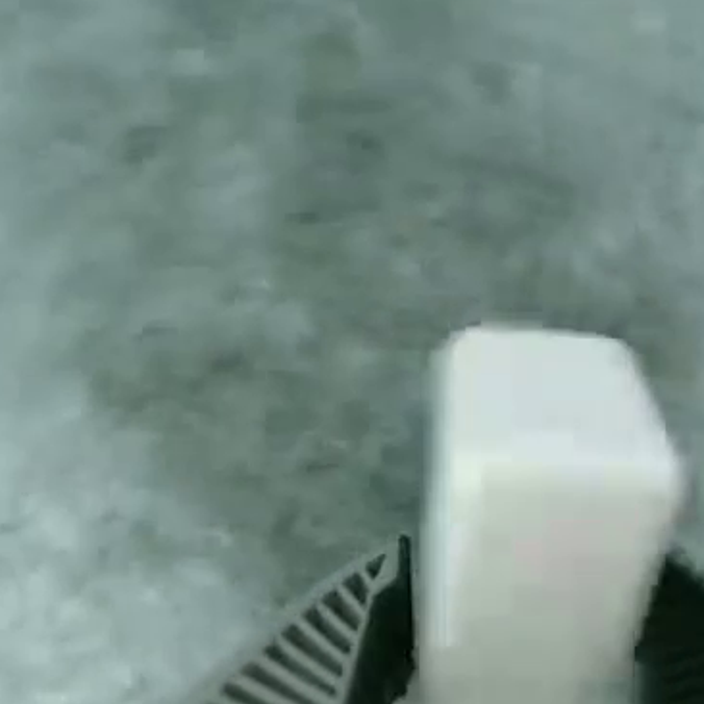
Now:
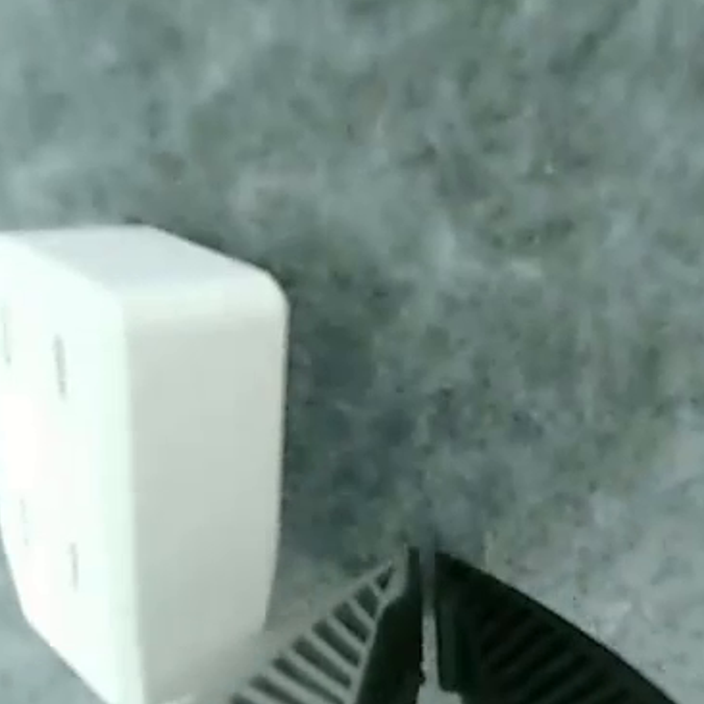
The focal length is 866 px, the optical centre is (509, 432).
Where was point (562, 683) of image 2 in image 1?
on the gripper
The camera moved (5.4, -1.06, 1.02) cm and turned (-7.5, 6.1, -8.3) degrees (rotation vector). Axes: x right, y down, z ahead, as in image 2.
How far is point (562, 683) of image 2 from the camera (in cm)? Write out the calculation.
Same point in image 1: it moves with the camera, so can't triangulate
Depth by eye ≈ 9.4 cm
